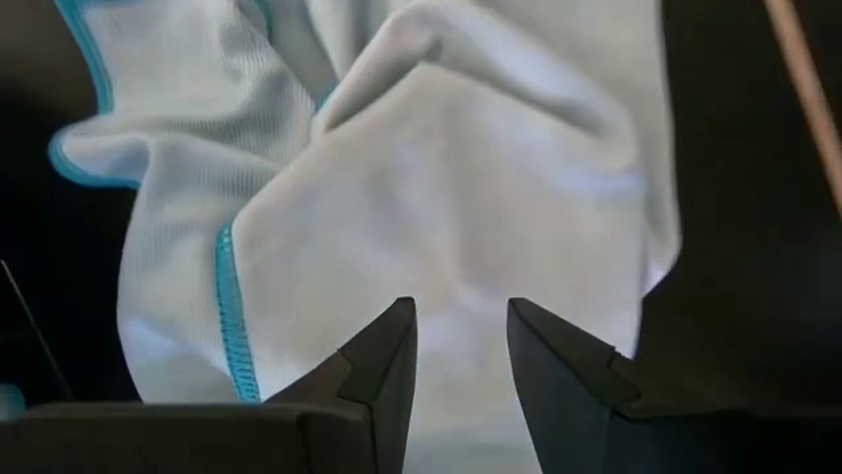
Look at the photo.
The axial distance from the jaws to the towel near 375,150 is 1.5in.
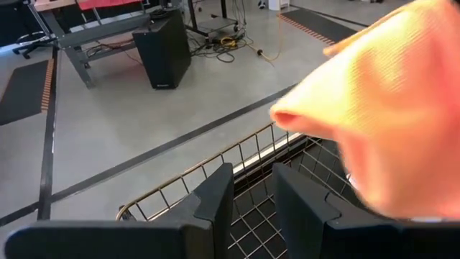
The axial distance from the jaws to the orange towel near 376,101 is 2.1in.
